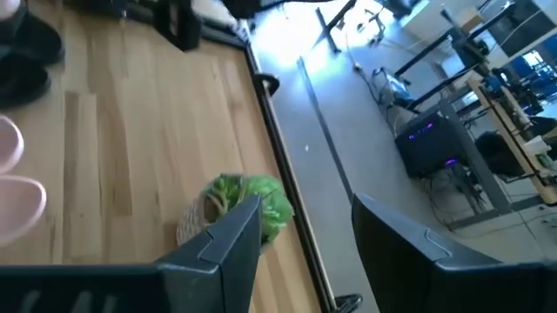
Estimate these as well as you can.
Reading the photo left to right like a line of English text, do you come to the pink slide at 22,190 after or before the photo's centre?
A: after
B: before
B
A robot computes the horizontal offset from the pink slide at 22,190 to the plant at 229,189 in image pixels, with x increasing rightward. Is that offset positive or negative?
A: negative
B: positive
B
